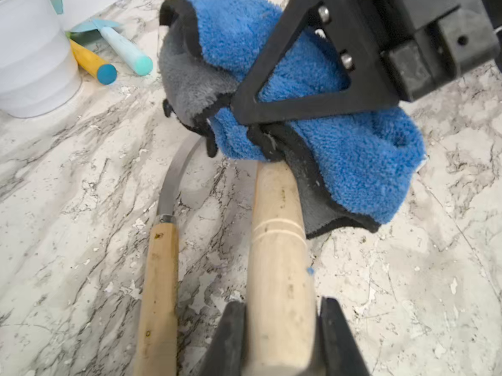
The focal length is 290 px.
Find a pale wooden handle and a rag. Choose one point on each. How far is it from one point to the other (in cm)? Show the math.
Pale wooden handle: pixel (156, 350), depth: about 16.6 cm
Rag: pixel (353, 158), depth: about 12.4 cm
Offset in the image plane: about 14.8 cm
Depth offset = 16.6 - 12.4 = 4.2 cm
Distance = sqrt(offset in the image plane^2 + depth offset^2) = sqrt(14.8^2 + 4.2^2) = 15.4 cm
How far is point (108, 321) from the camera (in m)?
0.197
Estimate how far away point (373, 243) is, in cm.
21.4
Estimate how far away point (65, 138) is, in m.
0.310
